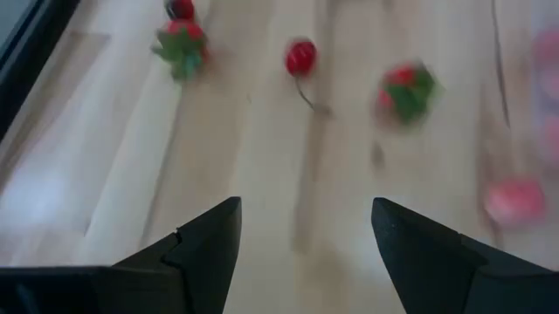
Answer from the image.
If I drew a straight line from the surface at column 411, row 255 to the surface at column 467, row 157, how long would it be? I need it in meters. Just the number.
0.133
Which one's nearer, the surface at column 411, row 255 or the surface at column 372, row 253?
surface at column 411, row 255
How far does the surface at column 467, row 157 lie from the point of view of this shot? I need it in meters. Just the number.
0.180
Who is nearer to the camera, the surface at column 422, row 228 or the surface at column 124, row 194?
surface at column 422, row 228
